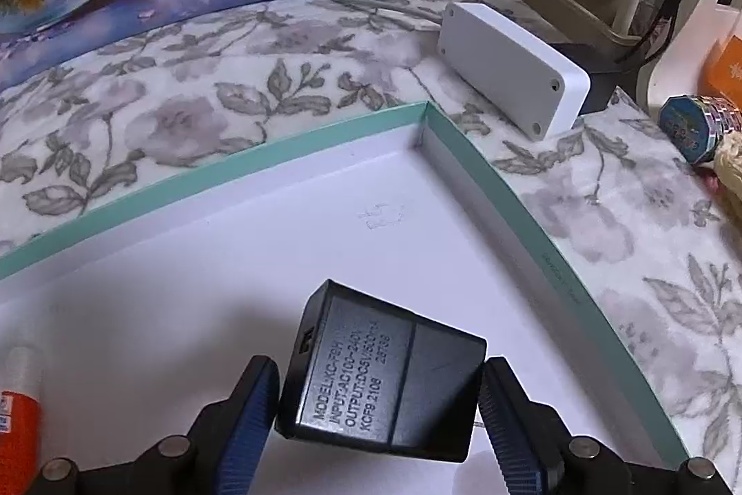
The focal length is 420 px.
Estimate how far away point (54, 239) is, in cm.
16.5
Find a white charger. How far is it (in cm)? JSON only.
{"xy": [531, 82], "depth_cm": 22.9}
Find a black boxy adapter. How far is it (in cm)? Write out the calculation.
Position in the image: (382, 377)
Opposite edges: (370, 450), (396, 306)
Size in pixels = sqrt((396 - 370)^2 + (450 - 306)^2) = 146 px
Actual size ≈ 3.7 cm
Distance from the camera = focal length * actual size / size in pixels = 420 * 3.7 / 146 = 10.6 cm
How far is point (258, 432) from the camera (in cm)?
9.3
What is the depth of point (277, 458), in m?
0.143
